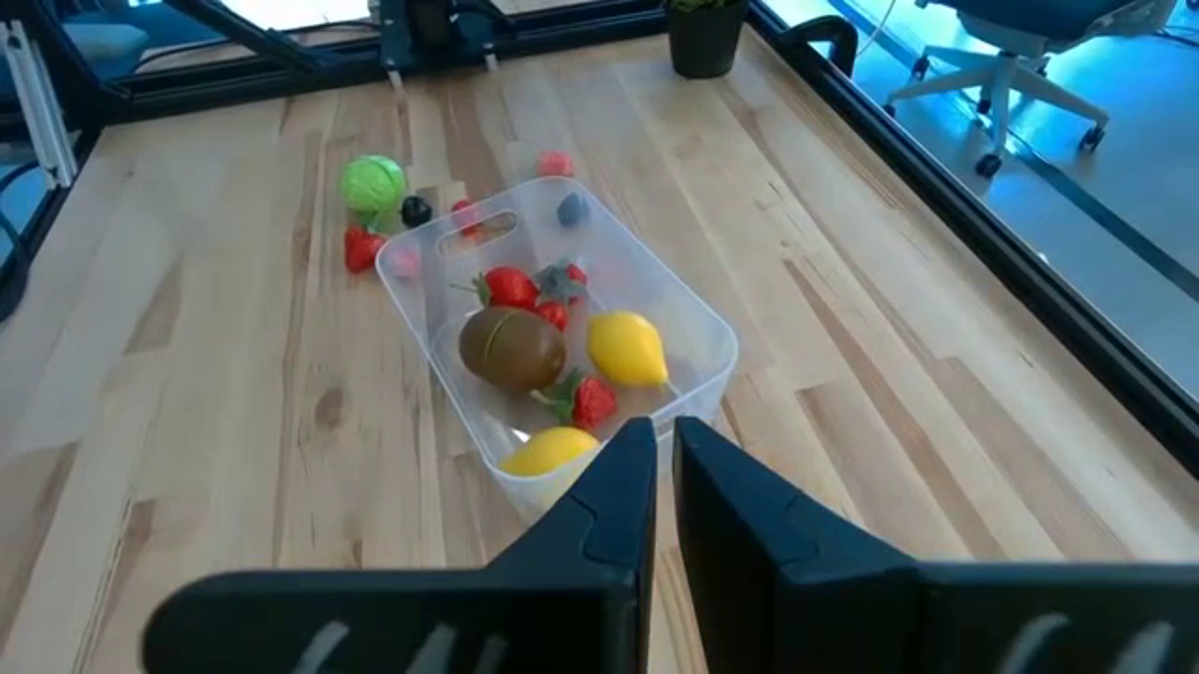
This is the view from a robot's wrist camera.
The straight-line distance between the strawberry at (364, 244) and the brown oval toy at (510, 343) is 18.5 centimeters.
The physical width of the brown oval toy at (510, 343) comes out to 6.4 centimeters.
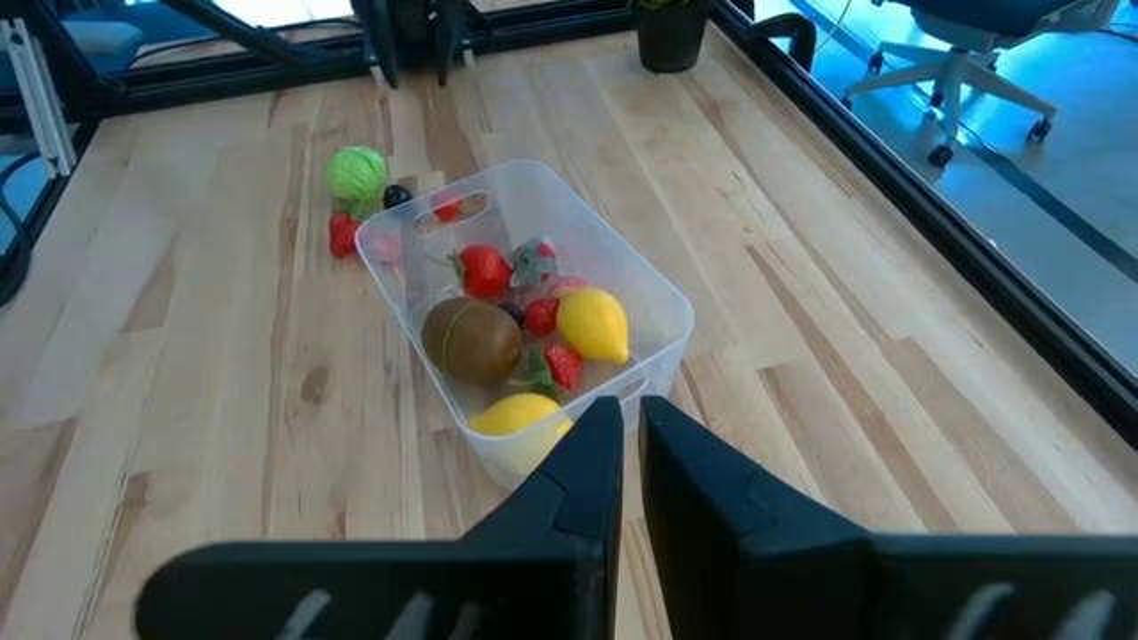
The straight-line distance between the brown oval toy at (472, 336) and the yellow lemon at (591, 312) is 7.7 centimeters.
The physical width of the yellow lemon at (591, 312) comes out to 4.1 centimeters.
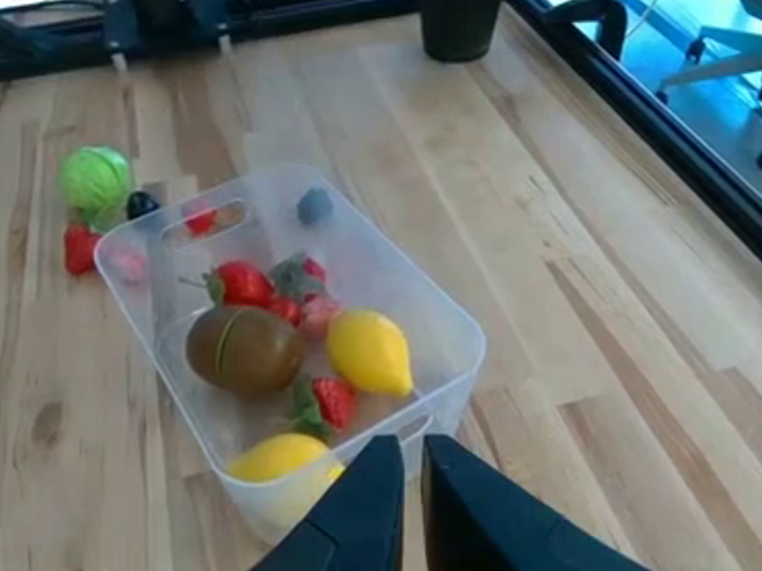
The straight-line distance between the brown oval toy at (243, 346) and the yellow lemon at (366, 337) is 7.0 centimeters.
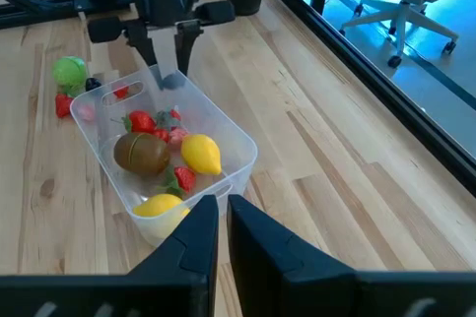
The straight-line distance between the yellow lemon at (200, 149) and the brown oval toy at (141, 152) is 7.0 centimeters.
